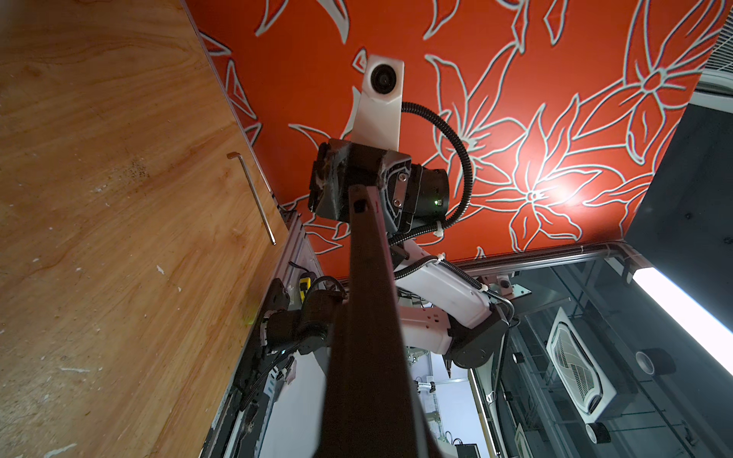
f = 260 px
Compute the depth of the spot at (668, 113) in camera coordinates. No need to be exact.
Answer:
57 cm
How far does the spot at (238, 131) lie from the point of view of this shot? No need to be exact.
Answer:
49 cm
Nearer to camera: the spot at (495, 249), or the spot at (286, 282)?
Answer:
the spot at (286, 282)
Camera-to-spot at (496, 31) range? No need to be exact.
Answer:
48 cm
